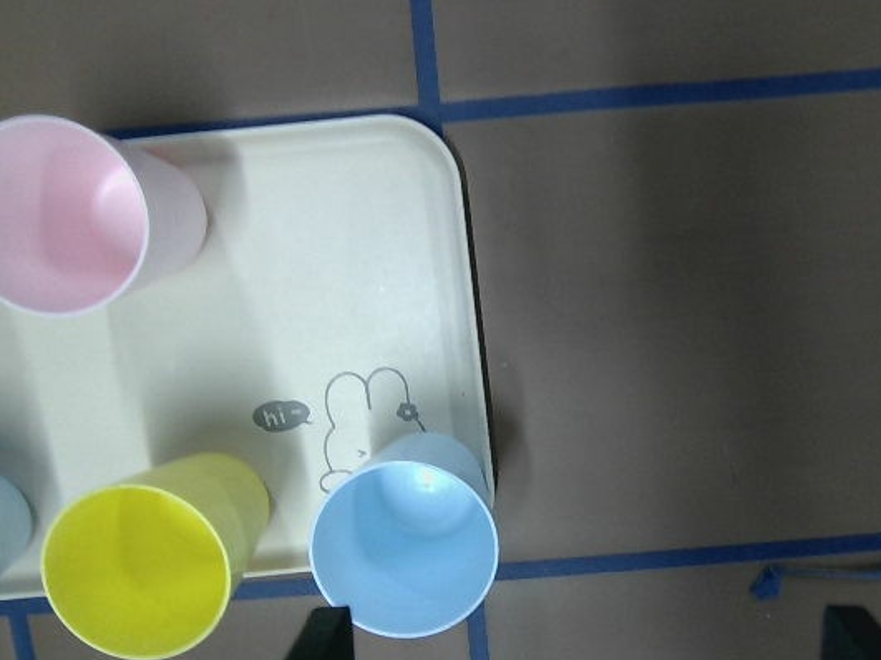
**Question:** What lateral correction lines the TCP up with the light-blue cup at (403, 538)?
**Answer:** Left by 7.9 cm

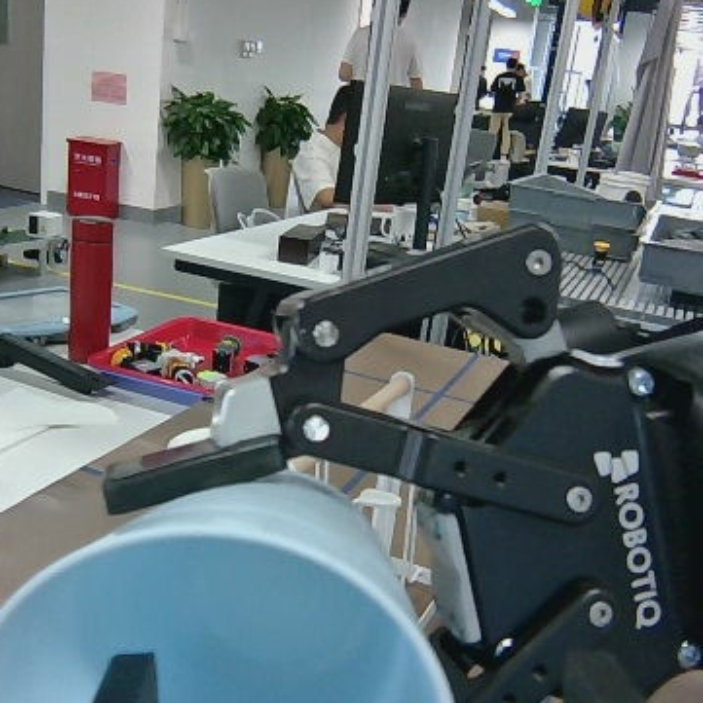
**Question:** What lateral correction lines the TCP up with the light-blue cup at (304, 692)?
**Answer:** Left by 1.2 cm

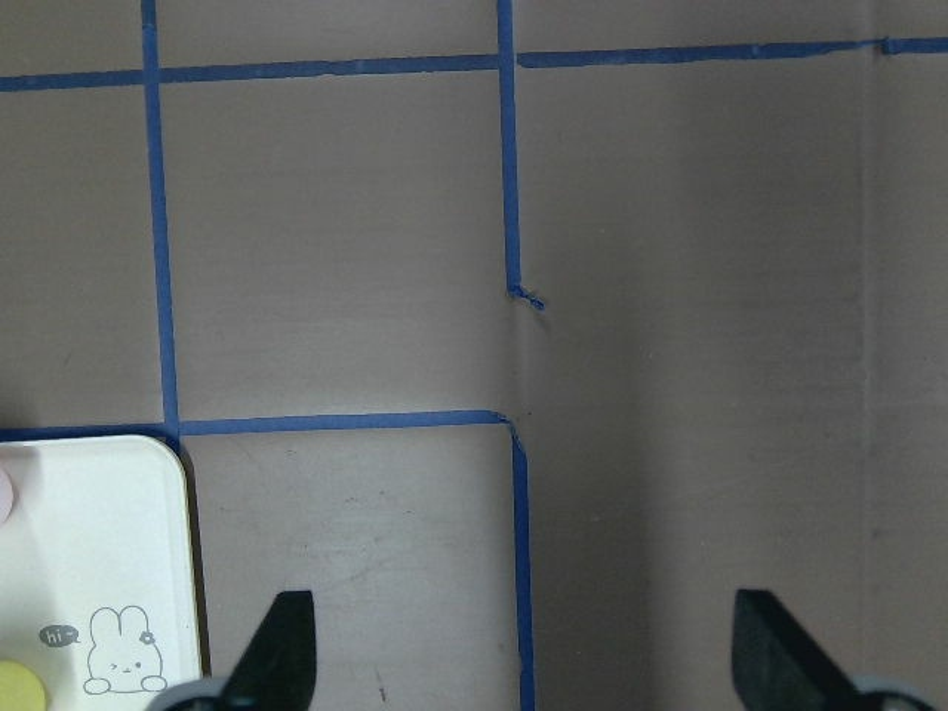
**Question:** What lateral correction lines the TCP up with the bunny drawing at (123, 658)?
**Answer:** Left by 26.5 cm

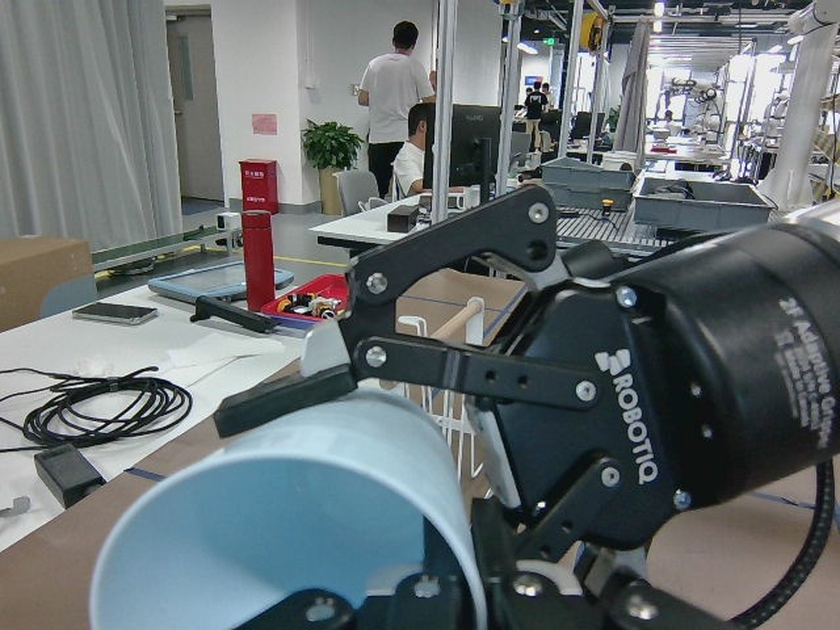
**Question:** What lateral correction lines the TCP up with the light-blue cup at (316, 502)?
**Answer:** Left by 4.6 cm

